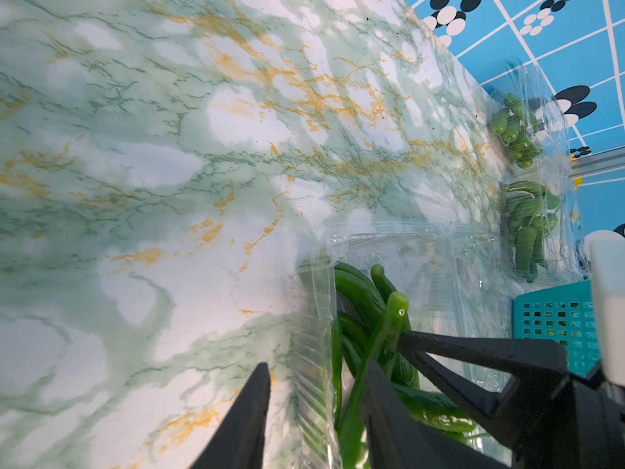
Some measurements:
Relative to the gripper, the teal basket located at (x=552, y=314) is on the right.
Measured along the approach axis, the fingertips are short of the teal basket by 0.20m.
